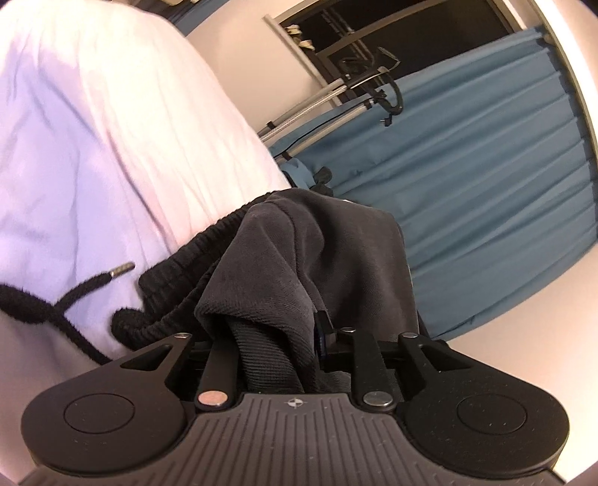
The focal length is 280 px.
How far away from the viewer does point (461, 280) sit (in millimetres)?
1631

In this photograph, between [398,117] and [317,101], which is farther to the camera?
[398,117]

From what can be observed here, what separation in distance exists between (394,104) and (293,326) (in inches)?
47.17

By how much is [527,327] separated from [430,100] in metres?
1.623

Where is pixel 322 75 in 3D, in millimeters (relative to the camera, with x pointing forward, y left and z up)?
(1341, -148, 987)

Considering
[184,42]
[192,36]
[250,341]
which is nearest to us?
[250,341]

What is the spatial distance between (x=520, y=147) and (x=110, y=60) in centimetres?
187.1

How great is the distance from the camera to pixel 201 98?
13.39 inches

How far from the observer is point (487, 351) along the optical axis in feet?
4.997

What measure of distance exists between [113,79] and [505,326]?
90.67 inches

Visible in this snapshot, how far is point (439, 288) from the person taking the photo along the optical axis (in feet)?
5.529

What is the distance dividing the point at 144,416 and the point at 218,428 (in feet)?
0.064

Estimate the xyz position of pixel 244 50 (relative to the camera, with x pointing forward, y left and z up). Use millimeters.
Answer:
(1271, 293, 1140)

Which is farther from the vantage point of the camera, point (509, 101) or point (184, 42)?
point (509, 101)

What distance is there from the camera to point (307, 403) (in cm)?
6.2

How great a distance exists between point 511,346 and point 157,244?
6.852ft

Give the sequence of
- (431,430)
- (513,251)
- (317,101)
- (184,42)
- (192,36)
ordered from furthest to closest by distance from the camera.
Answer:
(513,251) → (192,36) → (317,101) → (184,42) → (431,430)

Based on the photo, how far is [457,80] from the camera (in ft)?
3.613

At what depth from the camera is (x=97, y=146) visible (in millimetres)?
169

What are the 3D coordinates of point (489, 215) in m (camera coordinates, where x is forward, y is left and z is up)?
(1.407, -1.180, 0.220)

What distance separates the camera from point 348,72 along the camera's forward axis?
104.3 centimetres

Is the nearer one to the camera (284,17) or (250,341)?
(250,341)

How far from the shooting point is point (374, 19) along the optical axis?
1.194 metres
